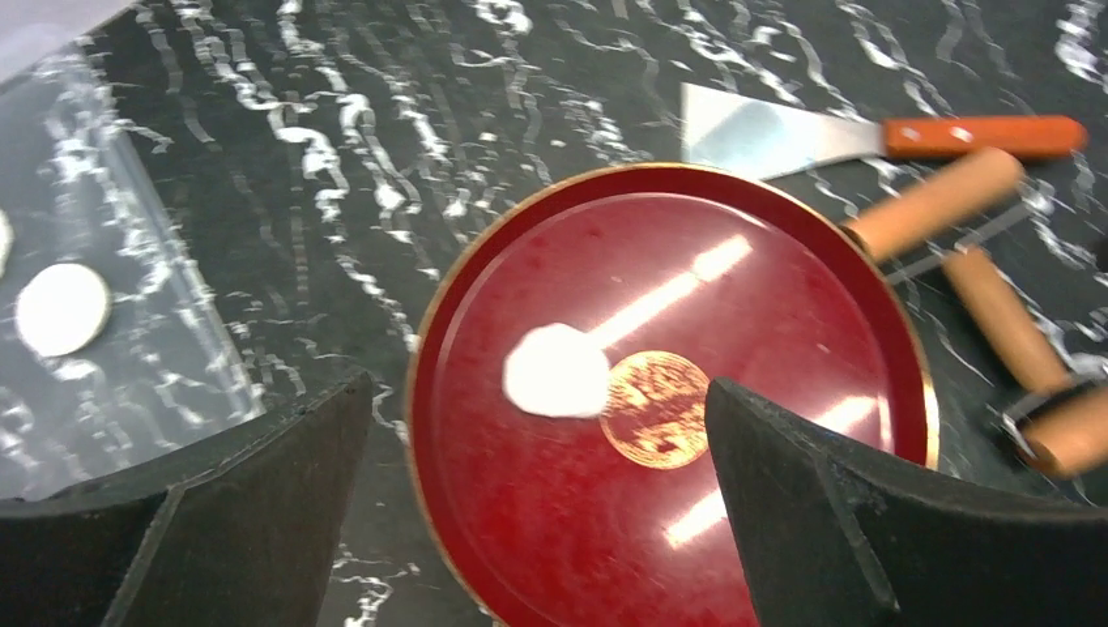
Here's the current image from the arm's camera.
From this photo, how wide is the dough at pixel (x=555, y=365), in centimeters? Tell me briefly. Looks like 6.4 centimeters.
4 centimeters: is the handle at pixel (x=975, y=182) wider than that? Yes or no? no
Tell me the actual length of the handle at pixel (x=975, y=182). Answer in centimeters. Tell me briefly. It measures roughly 10.6 centimeters.
What's the range from the camera to the dough at pixel (x=555, y=365), in centimeters? Tell me briefly. 34.7 centimeters or so.
Please tell me the depth of the rolling pin at pixel (x=1064, y=434) as seen from the camera. Answer in centimeters. Tell me briefly. Roughly 30.8 centimeters.
Report the depth value at the red plate at pixel (x=663, y=255). Answer in centimeters. Tell me briefly. About 36.4 centimeters from the camera.
